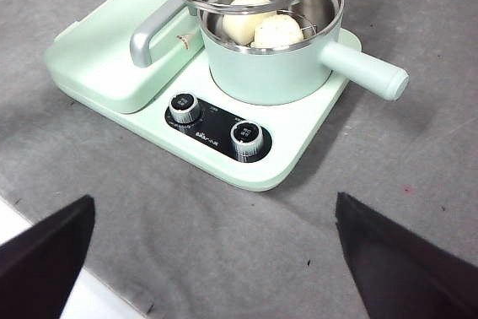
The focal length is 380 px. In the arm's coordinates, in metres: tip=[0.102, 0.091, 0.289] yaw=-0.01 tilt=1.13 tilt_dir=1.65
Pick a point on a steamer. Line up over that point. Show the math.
Steamer: at (267, 70)
Where the gripper would land: below the image
Offset right in the image: about 0.025 m
Offset up in the image: about 0.234 m
Image right, in the arm's axes = (cos(yaw), sin(yaw)) = (cos(-0.01), sin(-0.01)) = (1.000, -0.010)
Image up, in the arm's axes = (-sin(yaw), cos(yaw)) = (0.010, 1.000)
Move = offset right * image right + offset up * image up = 0.025 * (1.000, -0.010) + 0.234 * (0.010, 1.000) = (0.027, 0.234) m
Goal = tip + move = (0.102, 0.091) + (0.027, 0.234) = (0.129, 0.325) m
Length of the move = sqrt(0.027^2 + 0.234^2) = 0.236 m
Lined up before moving (within 0.02 m)? 0.236 >= 0.02, so no
